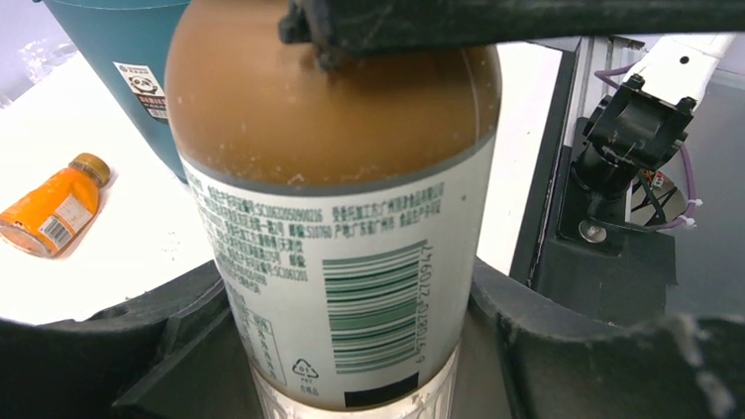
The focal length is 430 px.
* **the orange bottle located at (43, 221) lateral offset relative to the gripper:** Left: 13 in.
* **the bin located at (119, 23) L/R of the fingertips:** Left.
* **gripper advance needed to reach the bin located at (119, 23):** 7 in.
